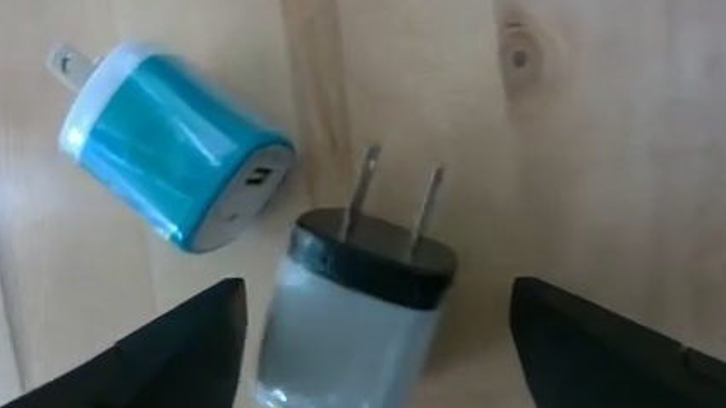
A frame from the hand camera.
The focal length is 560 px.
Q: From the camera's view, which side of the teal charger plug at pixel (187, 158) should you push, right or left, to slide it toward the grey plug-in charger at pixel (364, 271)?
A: left
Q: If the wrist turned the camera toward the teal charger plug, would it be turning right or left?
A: left
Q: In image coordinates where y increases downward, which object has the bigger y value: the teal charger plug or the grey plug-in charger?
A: the grey plug-in charger
